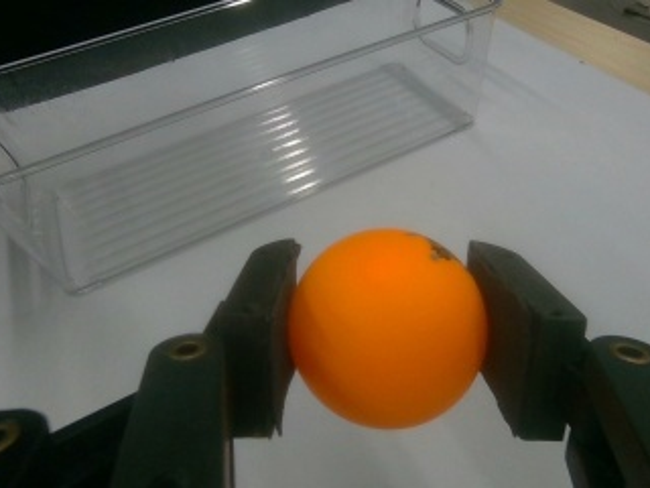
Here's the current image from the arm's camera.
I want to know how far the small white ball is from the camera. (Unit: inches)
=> not in the image
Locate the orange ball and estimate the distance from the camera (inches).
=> (388,326), 2.9 in
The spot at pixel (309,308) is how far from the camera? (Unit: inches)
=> 3.2
